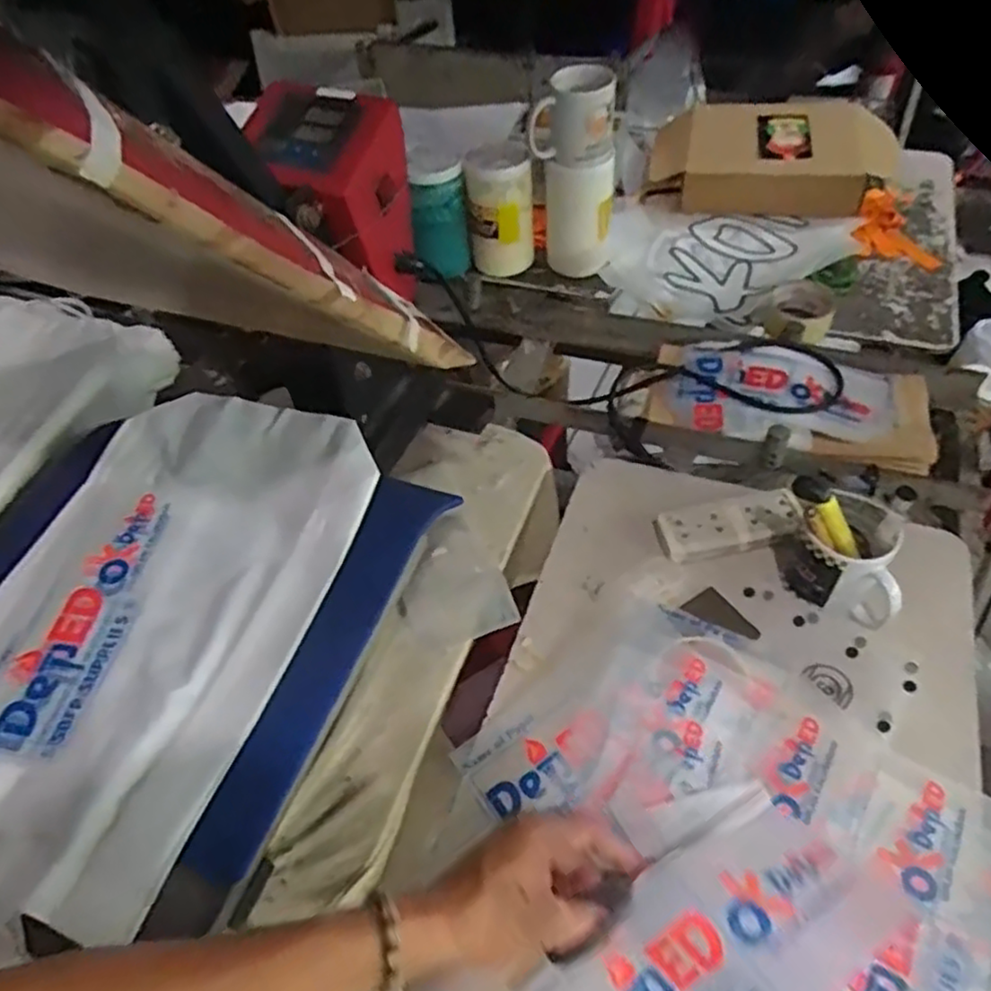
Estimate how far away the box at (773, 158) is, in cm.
109.5
